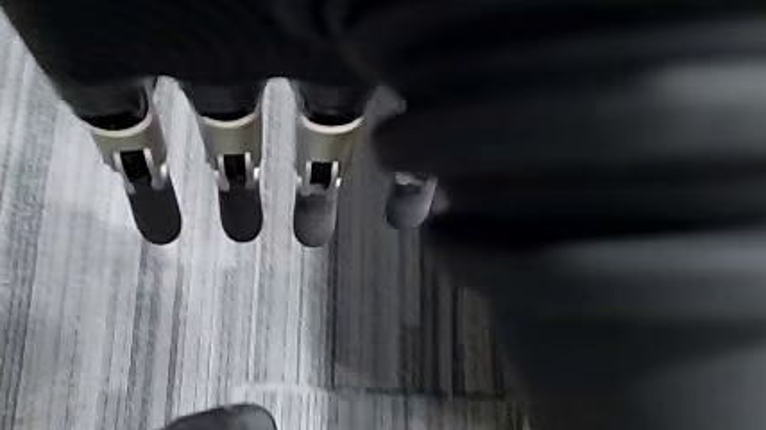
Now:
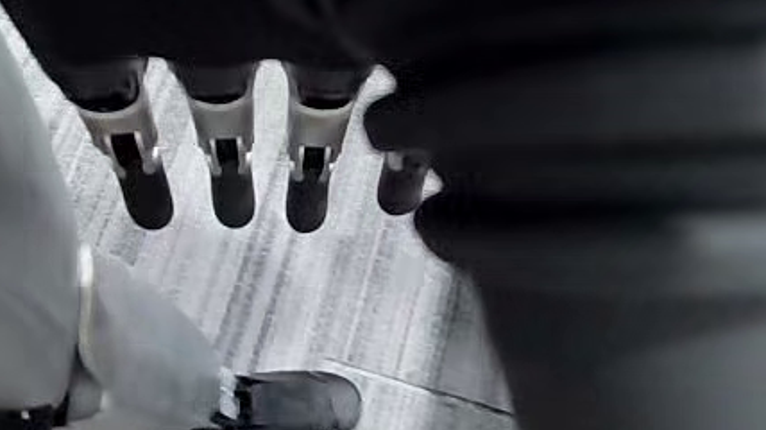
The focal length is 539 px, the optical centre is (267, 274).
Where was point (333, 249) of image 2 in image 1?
[220, 281]
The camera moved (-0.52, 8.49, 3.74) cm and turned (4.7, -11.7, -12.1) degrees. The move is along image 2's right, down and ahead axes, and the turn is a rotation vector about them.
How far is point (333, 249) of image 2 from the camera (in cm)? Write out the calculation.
Match in image 1: (220, 281)
Lens distortion: small
Corrected for the turn = (220, 281) rotated by (-4.7, 11.7, 12.1) degrees = (325, 327)
Shift in y = 327 - 249 = 78 px
Pixels from centre = 327 - 274 = 53 px
Depth = (focal length × move down - pixels from centre × move ahead) / shift = (539 × 8.49 - 53 × 3.74) / 78 = (4576.11 - 198.22) / 78 = 4377.89 / 78 = 56.1 cm
